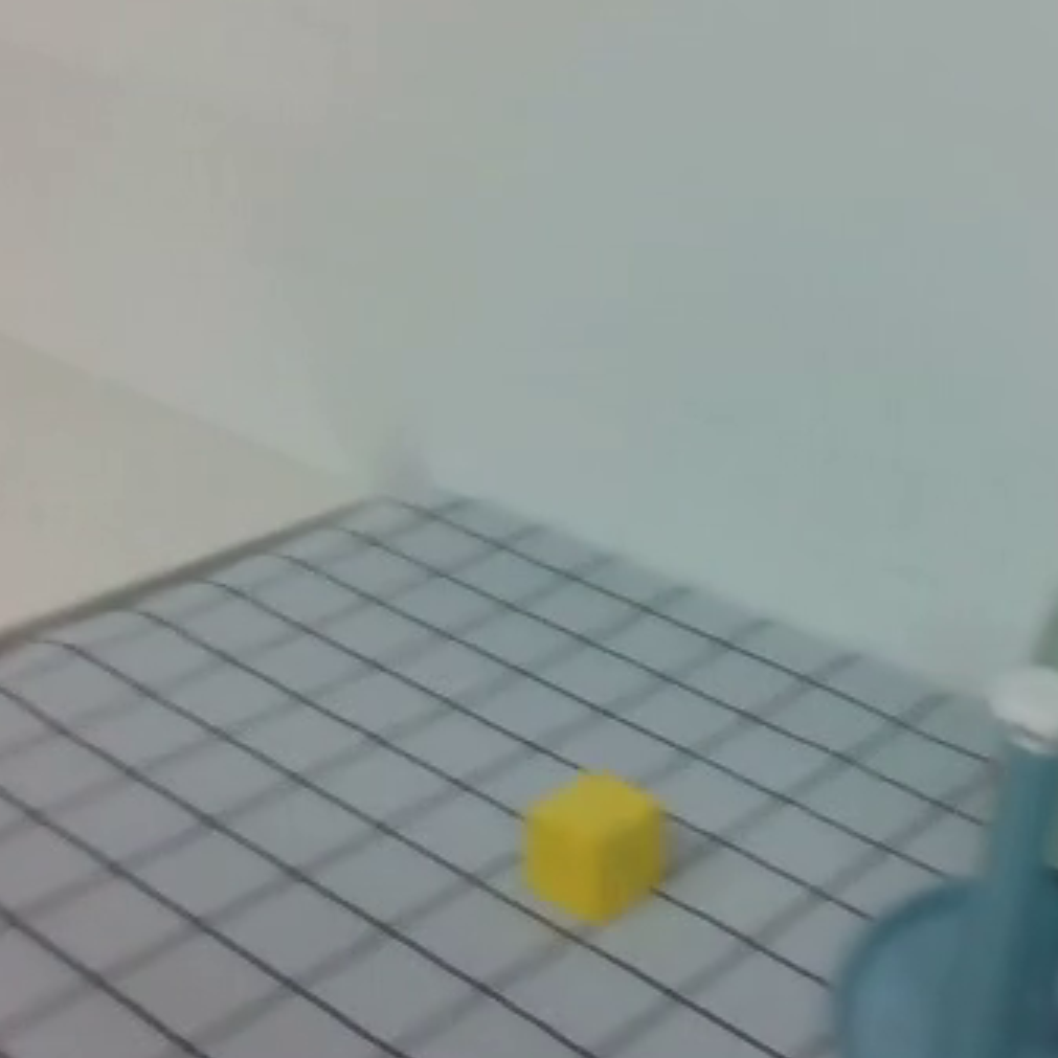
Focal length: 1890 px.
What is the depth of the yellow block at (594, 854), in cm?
63.9
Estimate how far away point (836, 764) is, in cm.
69.4
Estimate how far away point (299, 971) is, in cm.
58.2
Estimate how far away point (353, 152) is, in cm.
84.9
